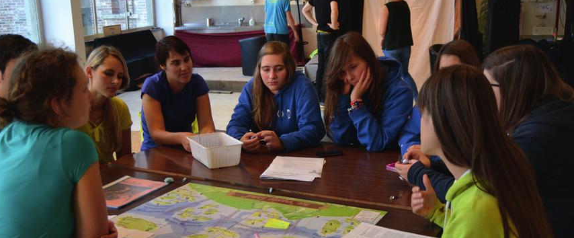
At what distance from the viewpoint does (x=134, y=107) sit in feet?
22.2

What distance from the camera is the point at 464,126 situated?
1.20 meters

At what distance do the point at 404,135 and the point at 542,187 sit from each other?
896mm

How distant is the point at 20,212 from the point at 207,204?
620mm

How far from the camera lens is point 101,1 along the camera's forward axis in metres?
8.38

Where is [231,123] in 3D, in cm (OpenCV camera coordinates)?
(-28, 2, 281)

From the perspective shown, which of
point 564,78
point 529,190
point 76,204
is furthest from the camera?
point 564,78

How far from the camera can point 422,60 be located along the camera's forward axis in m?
6.81

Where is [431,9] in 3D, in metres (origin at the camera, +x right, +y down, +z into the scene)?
(1.69, -1.28, 6.57)

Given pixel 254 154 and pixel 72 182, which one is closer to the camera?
pixel 72 182

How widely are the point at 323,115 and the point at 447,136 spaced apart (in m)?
1.56

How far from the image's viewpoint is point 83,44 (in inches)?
281

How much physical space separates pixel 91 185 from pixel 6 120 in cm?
28

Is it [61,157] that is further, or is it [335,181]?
[335,181]

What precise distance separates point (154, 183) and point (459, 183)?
1205 mm

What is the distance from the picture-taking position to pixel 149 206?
184 centimetres

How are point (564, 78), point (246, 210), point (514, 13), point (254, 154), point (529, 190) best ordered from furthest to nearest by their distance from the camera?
1. point (564, 78)
2. point (514, 13)
3. point (254, 154)
4. point (246, 210)
5. point (529, 190)

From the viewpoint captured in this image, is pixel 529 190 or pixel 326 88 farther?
pixel 326 88

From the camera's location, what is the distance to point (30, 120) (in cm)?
143

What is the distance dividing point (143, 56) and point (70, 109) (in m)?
7.43

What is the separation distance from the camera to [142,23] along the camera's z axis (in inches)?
383

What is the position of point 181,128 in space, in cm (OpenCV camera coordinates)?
(-57, 5, 303)

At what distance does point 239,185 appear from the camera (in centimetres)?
206
